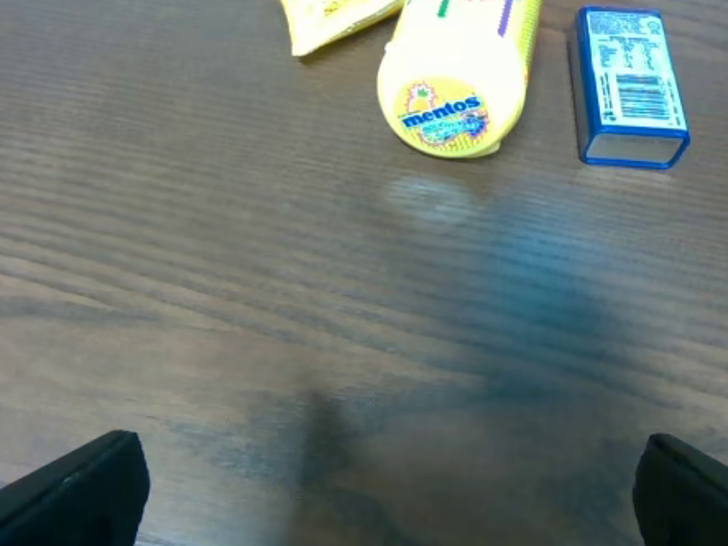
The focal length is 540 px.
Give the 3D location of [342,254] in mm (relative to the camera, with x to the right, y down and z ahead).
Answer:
(-8, -7, 207)

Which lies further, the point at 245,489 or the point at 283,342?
the point at 283,342

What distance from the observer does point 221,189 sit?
0.224 metres

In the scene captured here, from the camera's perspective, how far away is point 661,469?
0.085 m

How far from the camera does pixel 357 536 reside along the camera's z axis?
0.161 metres

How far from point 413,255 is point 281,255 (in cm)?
5.1

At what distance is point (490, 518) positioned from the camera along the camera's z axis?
16.2cm

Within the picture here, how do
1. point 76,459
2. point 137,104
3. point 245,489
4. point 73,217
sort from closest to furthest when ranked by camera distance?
point 76,459 < point 245,489 < point 73,217 < point 137,104

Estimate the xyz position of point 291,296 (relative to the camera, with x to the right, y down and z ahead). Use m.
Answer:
(-0.027, 0.009, 0.200)

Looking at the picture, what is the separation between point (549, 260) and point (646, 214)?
0.048 metres

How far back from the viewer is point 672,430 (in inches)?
6.76

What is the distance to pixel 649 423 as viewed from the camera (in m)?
0.173

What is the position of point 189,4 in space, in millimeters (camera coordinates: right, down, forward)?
(-91, -140, 281)

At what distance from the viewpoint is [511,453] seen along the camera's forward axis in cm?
17.1

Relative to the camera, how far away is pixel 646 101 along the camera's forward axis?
0.691 ft

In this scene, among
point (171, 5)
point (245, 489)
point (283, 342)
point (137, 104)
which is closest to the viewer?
point (245, 489)

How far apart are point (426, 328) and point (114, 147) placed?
0.158 m

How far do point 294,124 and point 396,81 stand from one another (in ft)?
0.213

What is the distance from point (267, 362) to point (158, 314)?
0.149 ft

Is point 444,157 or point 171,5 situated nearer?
point 444,157

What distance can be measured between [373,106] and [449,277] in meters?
0.093

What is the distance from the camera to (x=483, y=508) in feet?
0.536

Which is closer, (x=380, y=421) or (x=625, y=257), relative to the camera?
(x=380, y=421)
